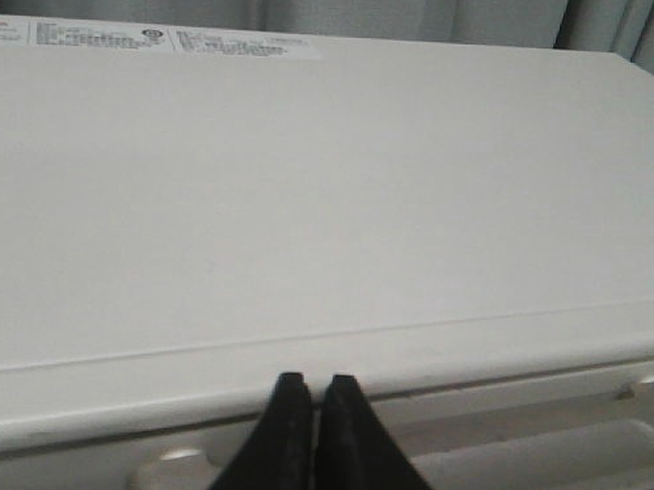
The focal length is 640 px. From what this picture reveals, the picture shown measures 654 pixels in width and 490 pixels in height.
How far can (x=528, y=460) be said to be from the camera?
128mm

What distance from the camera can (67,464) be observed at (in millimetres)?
107

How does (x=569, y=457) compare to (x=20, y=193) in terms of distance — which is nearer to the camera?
(x=569, y=457)

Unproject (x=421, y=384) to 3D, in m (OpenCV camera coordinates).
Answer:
(0.018, 0.027, 0.125)

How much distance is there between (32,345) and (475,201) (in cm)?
14.0

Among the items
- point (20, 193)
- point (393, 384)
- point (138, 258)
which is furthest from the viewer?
point (20, 193)

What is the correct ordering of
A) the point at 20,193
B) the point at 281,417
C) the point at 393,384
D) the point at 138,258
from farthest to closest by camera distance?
the point at 20,193 → the point at 138,258 → the point at 393,384 → the point at 281,417

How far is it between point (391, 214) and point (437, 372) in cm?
7.4

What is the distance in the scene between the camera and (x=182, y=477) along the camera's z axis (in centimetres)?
11.0

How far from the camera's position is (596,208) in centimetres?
21.5

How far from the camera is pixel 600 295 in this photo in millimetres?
167

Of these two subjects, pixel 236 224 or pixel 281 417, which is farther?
pixel 236 224

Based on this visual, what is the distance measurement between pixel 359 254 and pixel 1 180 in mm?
98

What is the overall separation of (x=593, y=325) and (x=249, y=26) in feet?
1.07

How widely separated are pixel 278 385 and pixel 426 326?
42 millimetres

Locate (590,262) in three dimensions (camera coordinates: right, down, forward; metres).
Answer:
(0.074, 0.005, 0.183)

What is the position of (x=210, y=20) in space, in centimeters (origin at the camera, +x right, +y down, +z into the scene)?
(-7.2, -13.9, 39.8)

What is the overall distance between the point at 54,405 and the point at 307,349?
45mm

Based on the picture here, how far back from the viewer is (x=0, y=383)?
10.6 centimetres

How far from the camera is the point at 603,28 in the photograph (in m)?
0.49

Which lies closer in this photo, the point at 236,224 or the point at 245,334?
the point at 245,334

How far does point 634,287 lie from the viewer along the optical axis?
0.572ft

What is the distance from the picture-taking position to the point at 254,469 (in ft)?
0.27
